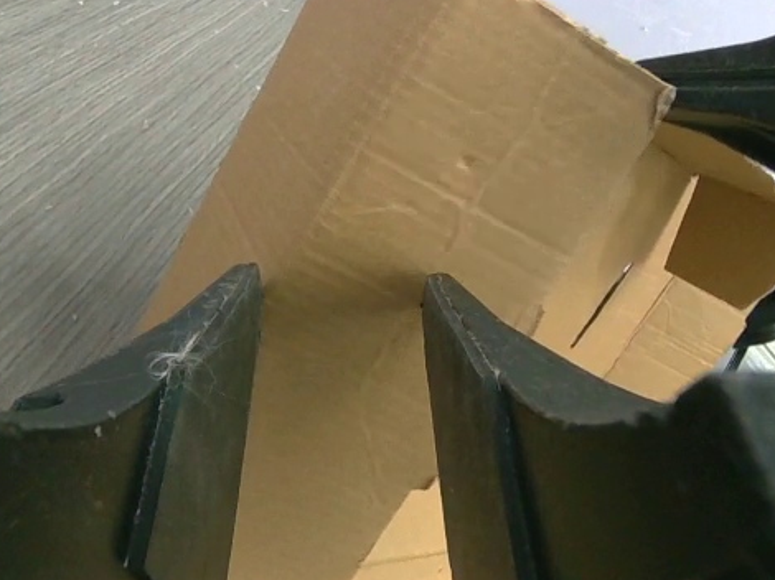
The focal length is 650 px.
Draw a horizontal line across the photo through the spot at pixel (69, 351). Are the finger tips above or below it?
The finger tips appear above the spot at pixel (69, 351) in the photo.
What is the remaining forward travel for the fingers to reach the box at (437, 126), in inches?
0.8 in ahead.
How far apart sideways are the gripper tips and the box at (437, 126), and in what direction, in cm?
My estimate is 2.2 cm to the right.
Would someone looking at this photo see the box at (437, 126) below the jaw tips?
No.
